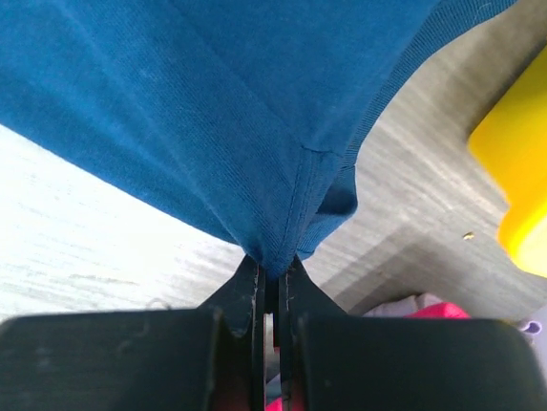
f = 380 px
Operator: in the picture how much farther away point (529, 323) is than point (533, 92)
Measure in millimeters. Number only.
Robot: 151
Operator: Point (354, 132) vs point (290, 267), which is nearer the lens?
Robot: point (290, 267)
Operator: Can you tell how far point (458, 175) is from the camera? Measure in millimeters. Number only.
Robot: 175
